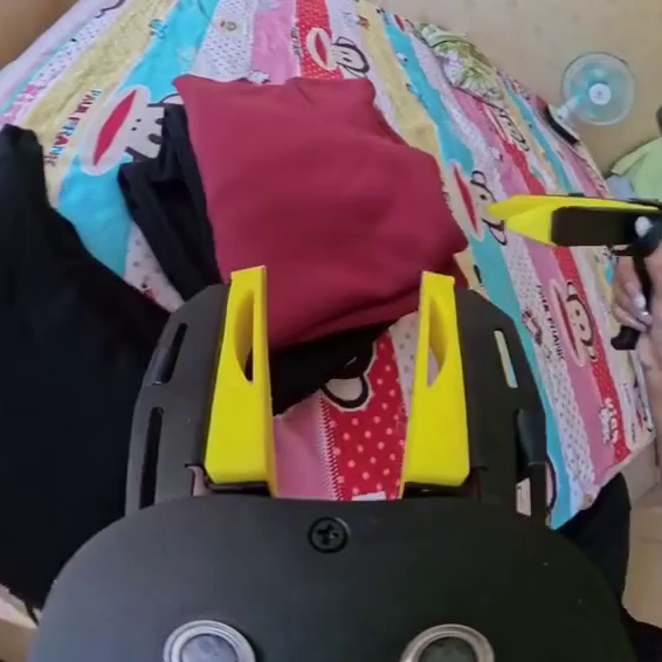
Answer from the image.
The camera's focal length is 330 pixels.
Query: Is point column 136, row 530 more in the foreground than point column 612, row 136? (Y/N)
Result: Y
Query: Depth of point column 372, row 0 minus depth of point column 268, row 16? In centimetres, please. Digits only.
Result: 21.0
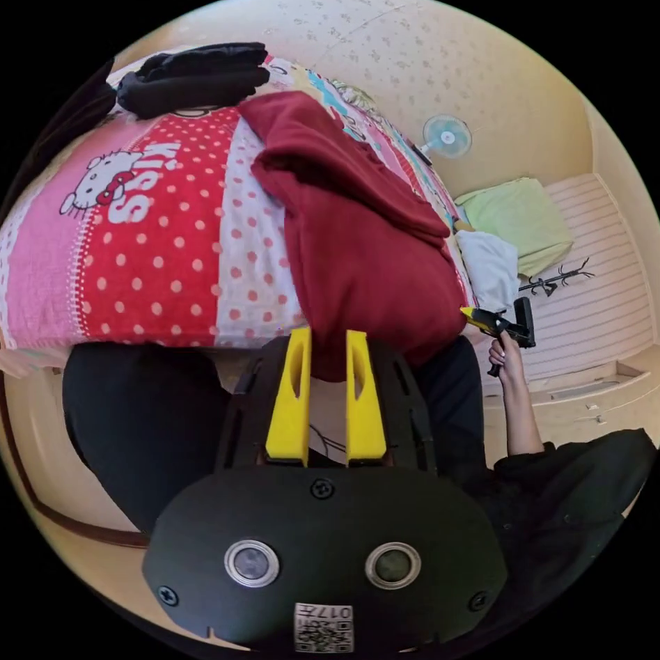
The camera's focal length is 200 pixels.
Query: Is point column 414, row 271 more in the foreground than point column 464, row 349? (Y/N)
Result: Y
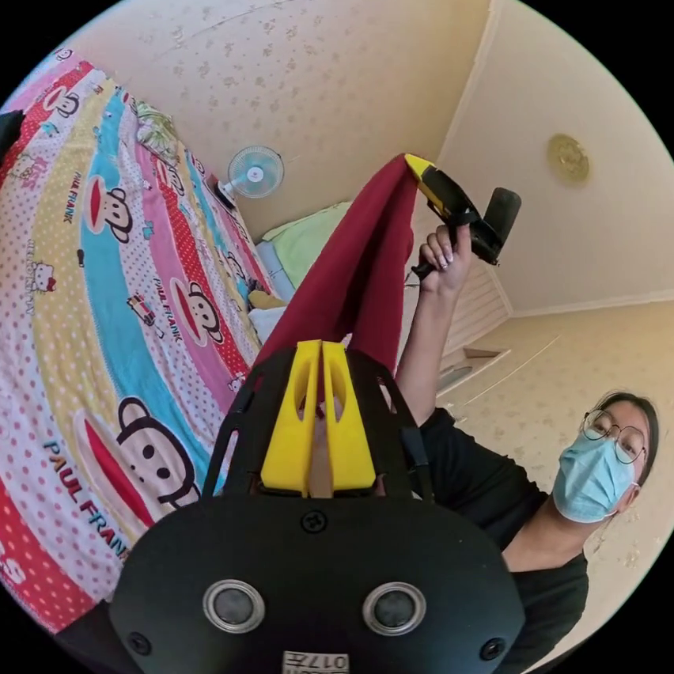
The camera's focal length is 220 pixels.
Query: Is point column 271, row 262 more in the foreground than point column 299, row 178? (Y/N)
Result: N
